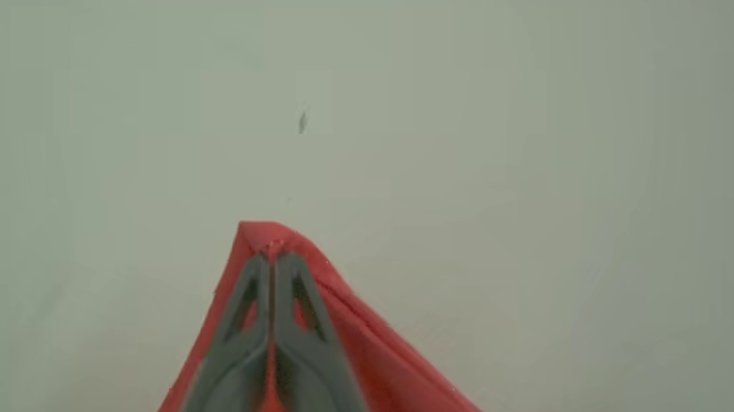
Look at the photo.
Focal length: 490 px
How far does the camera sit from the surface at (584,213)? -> 15.1 in.
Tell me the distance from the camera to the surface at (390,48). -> 11.2 in.
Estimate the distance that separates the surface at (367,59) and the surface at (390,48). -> 0.6 in.
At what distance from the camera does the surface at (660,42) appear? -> 17.1 in.
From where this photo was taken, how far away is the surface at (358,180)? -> 11.1 in.
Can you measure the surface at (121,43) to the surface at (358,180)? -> 5.6 in.
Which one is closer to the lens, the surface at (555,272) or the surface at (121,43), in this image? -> The surface at (121,43).
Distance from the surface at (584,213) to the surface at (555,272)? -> 1.9 in.
